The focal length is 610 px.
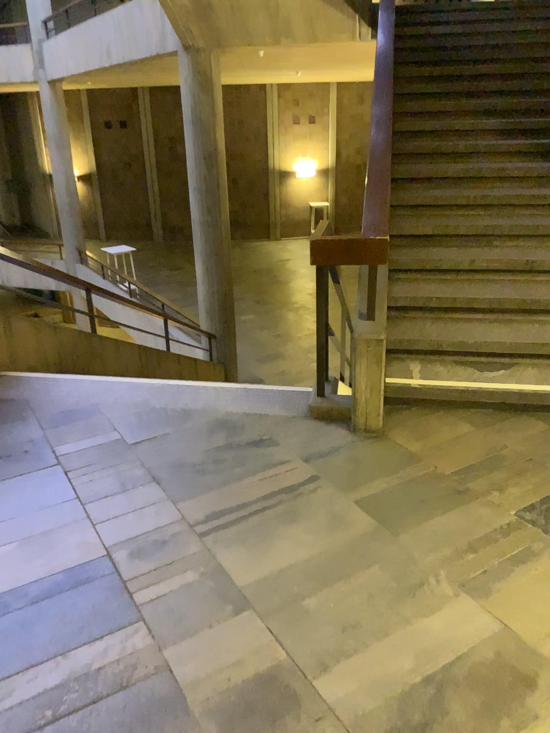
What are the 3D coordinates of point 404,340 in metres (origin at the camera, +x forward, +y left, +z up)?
(3.38, -0.73, 0.10)

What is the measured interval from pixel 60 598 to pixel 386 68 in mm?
3539

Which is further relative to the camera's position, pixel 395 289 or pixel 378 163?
pixel 395 289

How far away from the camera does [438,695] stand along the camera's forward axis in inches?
62.4

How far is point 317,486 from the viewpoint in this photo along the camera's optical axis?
2467 mm

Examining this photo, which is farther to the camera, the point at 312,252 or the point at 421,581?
the point at 312,252

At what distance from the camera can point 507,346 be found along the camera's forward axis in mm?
3266

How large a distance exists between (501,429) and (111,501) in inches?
70.4

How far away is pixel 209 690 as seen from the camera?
161 cm

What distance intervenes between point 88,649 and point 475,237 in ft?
10.9

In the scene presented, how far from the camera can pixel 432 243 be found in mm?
3947

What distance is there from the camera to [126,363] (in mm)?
4102

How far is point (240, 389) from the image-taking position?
11.0 feet

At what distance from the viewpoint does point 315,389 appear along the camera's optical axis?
122 inches

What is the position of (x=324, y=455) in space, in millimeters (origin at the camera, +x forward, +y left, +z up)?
(2688, -221, -429)

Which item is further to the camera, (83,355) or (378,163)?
(83,355)

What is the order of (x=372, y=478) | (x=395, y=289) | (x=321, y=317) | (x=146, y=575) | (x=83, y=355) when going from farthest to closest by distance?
(x=83, y=355) > (x=395, y=289) > (x=321, y=317) > (x=372, y=478) > (x=146, y=575)

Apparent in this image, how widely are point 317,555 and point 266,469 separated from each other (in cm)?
58

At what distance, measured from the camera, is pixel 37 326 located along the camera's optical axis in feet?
13.3

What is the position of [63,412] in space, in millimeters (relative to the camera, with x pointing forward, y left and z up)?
(3115, 1083, -277)

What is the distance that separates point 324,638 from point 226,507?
2.37 feet

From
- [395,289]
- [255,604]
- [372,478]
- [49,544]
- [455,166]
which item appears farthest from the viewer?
[455,166]

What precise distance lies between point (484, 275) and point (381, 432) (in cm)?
146
